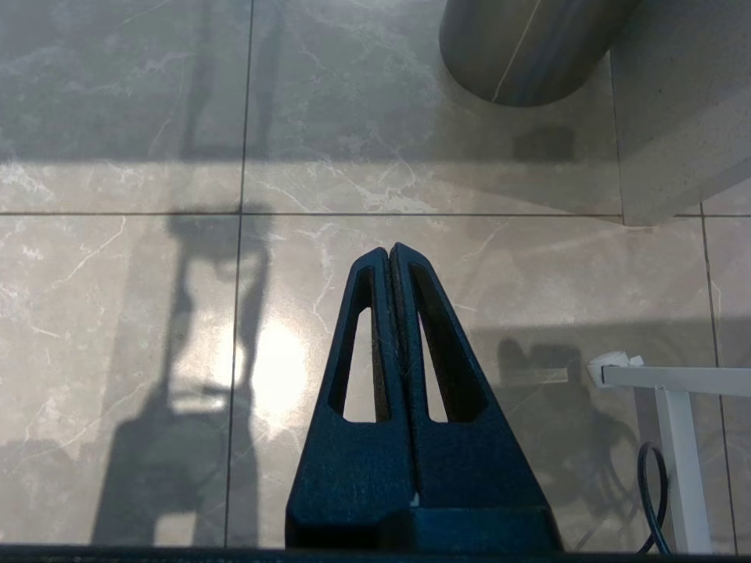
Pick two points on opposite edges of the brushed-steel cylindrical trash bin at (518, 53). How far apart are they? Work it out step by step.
Physical size ≈ 19.6 cm
Edges: (442, 53), (604, 53)
Size in the image = 604 − 442 = 162 px
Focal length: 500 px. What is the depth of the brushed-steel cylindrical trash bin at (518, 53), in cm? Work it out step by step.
Distance from the camera = focal length × physical size ÷ size in the image = 500 × 19.6 ÷ 162 = 60.5 cm
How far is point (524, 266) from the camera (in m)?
0.63
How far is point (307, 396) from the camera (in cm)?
62.8
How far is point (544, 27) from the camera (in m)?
0.53
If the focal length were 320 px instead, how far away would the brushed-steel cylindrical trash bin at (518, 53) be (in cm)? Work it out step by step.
Distance from the camera = focal length × physical size ÷ size in the image = 320 × 19.6 ÷ 162 = 38.7 cm
